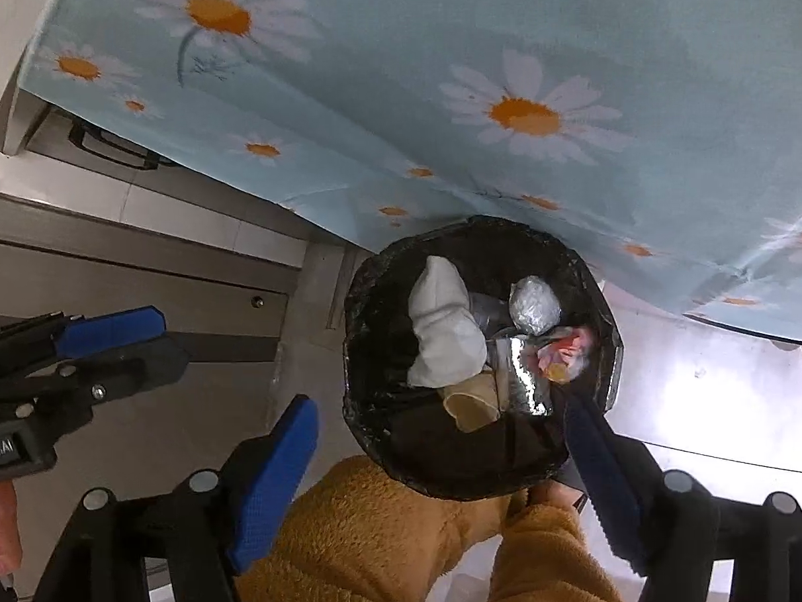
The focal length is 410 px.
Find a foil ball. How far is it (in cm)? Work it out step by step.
Position in the image: (533, 304)
Edges: (518, 281), (548, 331)
Apparent span = sqrt((548 - 518)^2 + (331 - 281)^2) = 58 px
Physical span: about 5.6 cm
Depth = focal length * physical span / apparent span = 410 * 5.6 / 58 = 39.6 cm
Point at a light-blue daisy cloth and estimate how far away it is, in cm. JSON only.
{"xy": [542, 24], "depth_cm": 7.0}
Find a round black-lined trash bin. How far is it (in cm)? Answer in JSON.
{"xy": [376, 322], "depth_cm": 39.6}
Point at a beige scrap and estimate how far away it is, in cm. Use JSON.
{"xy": [472, 406], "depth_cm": 39.9}
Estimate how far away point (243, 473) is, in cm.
8.0
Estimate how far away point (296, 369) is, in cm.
106.6
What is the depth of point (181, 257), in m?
0.741
